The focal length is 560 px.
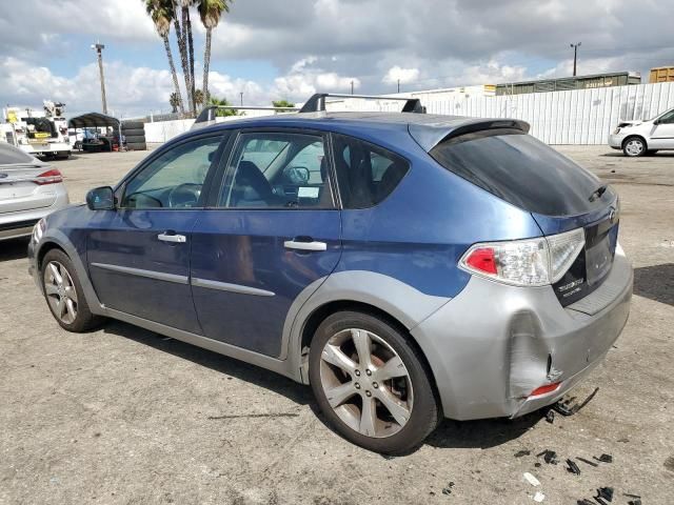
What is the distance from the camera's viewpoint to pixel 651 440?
2789 millimetres

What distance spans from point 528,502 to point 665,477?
2.20 ft

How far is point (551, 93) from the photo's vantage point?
85.1 ft

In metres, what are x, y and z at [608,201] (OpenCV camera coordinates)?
(1.43, -0.27, 2.96)

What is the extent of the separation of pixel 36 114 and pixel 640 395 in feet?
121

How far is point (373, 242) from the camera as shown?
101 inches

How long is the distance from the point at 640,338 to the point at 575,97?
2427 cm

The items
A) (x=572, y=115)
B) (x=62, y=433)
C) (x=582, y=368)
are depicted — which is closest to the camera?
(x=582, y=368)

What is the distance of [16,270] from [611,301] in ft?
21.4

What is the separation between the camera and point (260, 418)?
3137 millimetres

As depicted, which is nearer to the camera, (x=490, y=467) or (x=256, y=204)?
(x=490, y=467)

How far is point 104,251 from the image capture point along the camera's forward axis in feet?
13.0

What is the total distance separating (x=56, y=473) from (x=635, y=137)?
1988cm

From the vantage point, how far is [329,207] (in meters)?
2.79

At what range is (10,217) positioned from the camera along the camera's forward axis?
6707mm

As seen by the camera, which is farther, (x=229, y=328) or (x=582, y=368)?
(x=229, y=328)

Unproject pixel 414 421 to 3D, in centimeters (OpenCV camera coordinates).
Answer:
(35, 77, 257)

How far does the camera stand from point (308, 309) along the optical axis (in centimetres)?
280

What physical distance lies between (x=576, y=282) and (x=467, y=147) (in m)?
0.81

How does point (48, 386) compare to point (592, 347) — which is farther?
point (48, 386)

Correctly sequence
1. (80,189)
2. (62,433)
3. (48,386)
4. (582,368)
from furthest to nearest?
(80,189)
(48,386)
(62,433)
(582,368)

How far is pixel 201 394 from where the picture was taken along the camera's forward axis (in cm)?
344

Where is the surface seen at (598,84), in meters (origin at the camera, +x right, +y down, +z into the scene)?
(15.80, -10.14, 33.97)
